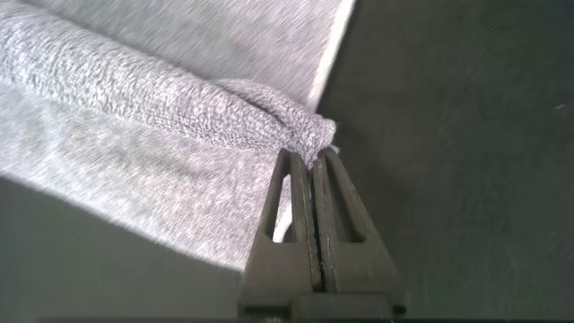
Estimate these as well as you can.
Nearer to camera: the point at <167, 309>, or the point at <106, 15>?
the point at <106, 15>
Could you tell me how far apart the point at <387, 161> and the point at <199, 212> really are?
around 117mm
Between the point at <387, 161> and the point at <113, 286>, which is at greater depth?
the point at <113, 286>
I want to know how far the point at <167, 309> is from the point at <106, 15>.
around 189mm
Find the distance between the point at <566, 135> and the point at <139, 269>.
around 271mm
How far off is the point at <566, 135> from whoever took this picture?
around 158mm
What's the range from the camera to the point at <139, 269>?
around 197mm
